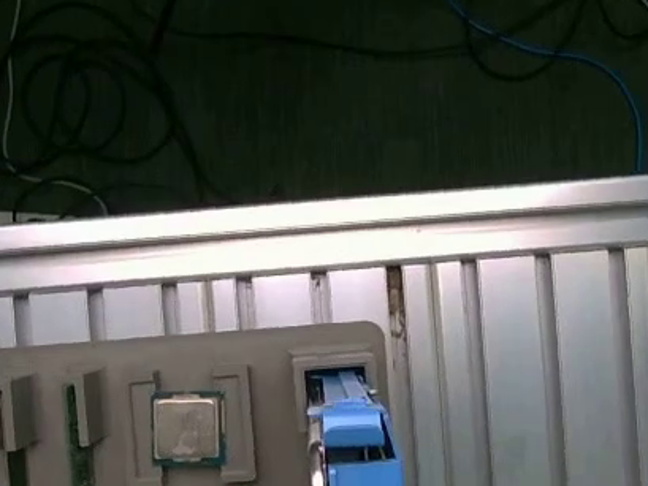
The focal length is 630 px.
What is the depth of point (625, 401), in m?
0.335
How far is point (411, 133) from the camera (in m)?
1.175
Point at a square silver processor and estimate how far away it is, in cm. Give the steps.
Location: (187, 417)
Endpoints: (186, 393), (186, 463)
Size in the image = 463 - 393 = 70 px
Physical size ≈ 3.5 cm
Depth = focal length × physical size / size in the image = 630 × 3.5 / 70 = 31.5 cm
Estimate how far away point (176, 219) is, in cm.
33.4
